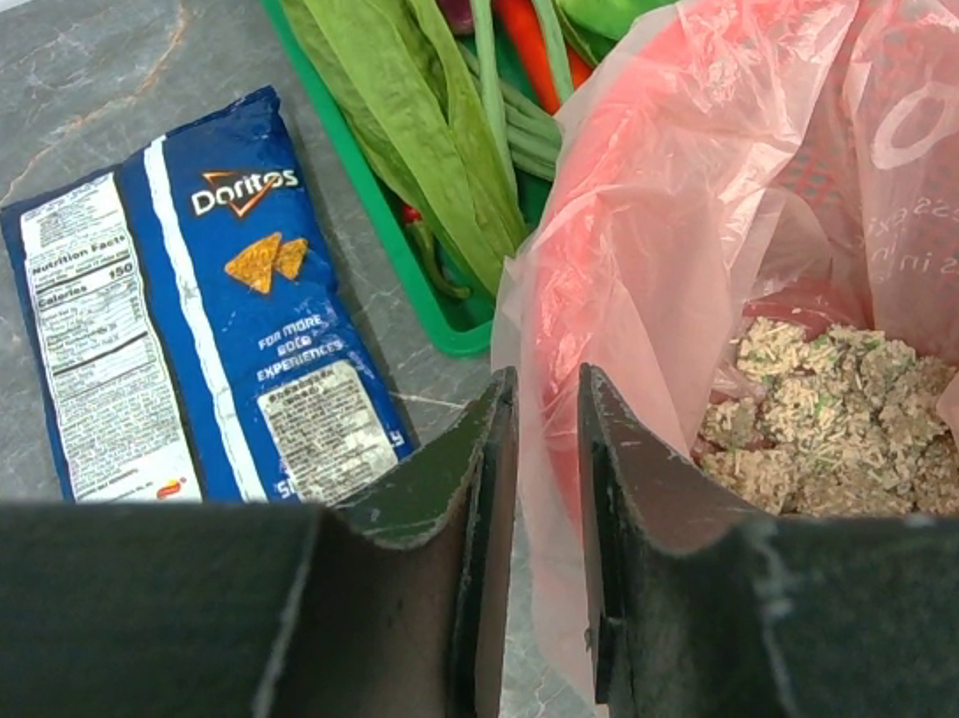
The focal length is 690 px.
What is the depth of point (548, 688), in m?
0.33
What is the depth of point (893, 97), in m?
0.24
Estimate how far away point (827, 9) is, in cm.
20.3
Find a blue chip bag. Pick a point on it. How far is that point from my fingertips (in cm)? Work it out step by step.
Where the fingertips would meet: at (545, 387), depth ≈ 14.9 cm
Blue chip bag: at (206, 370), depth ≈ 35.7 cm
Forward = object depth - fingertip depth = 35.7 - 14.9 = 20.8 cm
Right of the fingertips ≈ -17.9 cm
Down from the fingertips ≈ 1.9 cm
Total distance = √(forward² + right² + down²) = √(20.8² + (-17.9)² + 1.9²) = 27.5 cm
